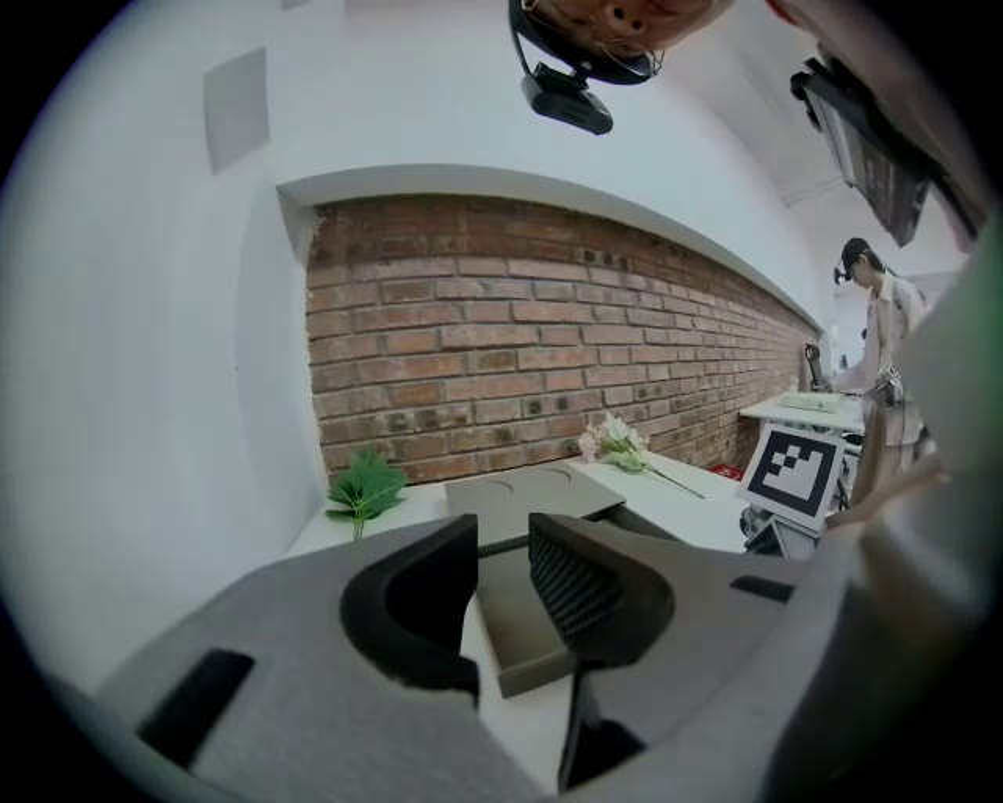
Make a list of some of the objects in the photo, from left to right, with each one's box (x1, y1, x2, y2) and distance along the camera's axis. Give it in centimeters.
1. green leaf plant: [326, 449, 407, 541]; 37.2 cm
2. white flower bouquet: [578, 412, 705, 499]; 51.6 cm

